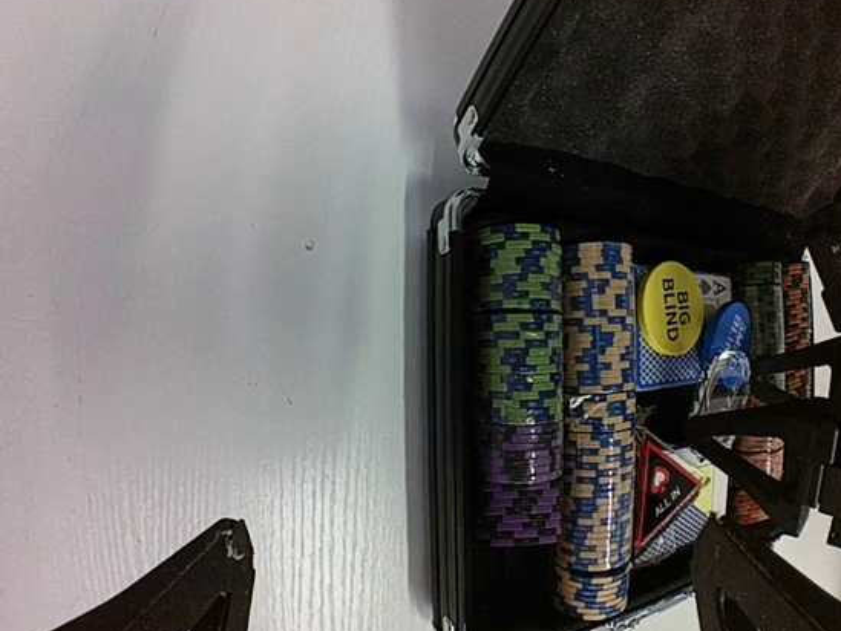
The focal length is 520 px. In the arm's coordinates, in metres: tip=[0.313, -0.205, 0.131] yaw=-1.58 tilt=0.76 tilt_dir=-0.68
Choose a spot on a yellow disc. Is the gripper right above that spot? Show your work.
Yellow disc: pixel (671, 304)
Going straight down, the gripper lands at: (317, 449)
Error right in the image ≈ 0.170 m
Error up in the image ≈ 0.067 m
Image right, in the arm's axes = (cos(yaw), sin(yaw)) = (cos(-1.58), sin(-1.58)) = (-0.009, -1.000)
Image up, in the arm's axes = (-sin(yaw), cos(yaw)) = (1.000, -0.009)
Move = error right · image right + error up · image up = 0.170 · (-0.009, -1.000) + 0.067 · (1.000, -0.009) = (0.065, -0.171) m
Goal = tip + move = (0.313, -0.205) + (0.065, -0.171) = (0.378, -0.376) m
Distance to move = √(0.065² + (-0.171)²) = 0.183 m
Lined up (within 0.02 m)? 0.183 ≥ 0.02, so no
